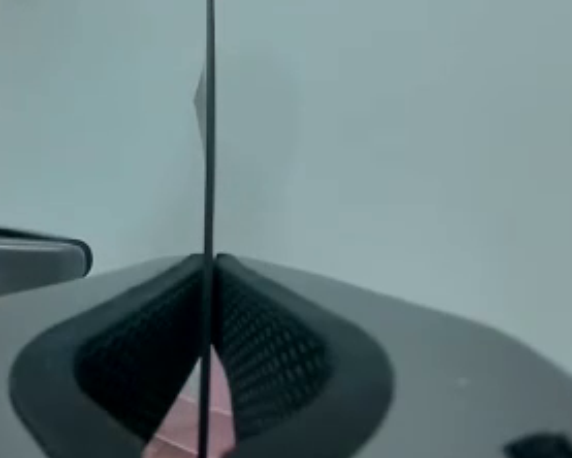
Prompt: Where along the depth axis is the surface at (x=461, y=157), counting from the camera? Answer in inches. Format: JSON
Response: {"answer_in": 21.2}

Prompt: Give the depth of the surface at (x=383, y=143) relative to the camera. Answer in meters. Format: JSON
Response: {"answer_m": 0.566}

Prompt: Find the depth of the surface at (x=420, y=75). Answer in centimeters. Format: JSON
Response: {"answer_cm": 52.9}

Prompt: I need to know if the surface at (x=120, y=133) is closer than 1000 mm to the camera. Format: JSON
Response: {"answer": true}

